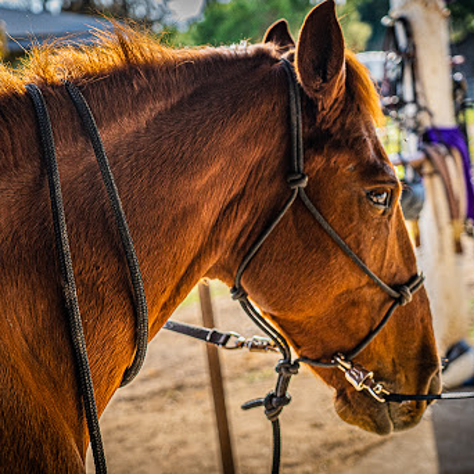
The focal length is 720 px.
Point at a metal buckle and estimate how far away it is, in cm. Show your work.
Pixel: (250, 344)
Endpoints: (223, 344), (277, 347)
Size in pixels = √((277 − 223)² + (347 − 344)²) = 54 px
True size ≈ 9.0 cm
Distance from the camera = focal length × true size ÷ size in pixels = 720 × 9.0 ÷ 54 = 120.0 cm
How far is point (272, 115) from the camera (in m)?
0.948
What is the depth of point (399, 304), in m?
1.052
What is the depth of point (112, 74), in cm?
89.3
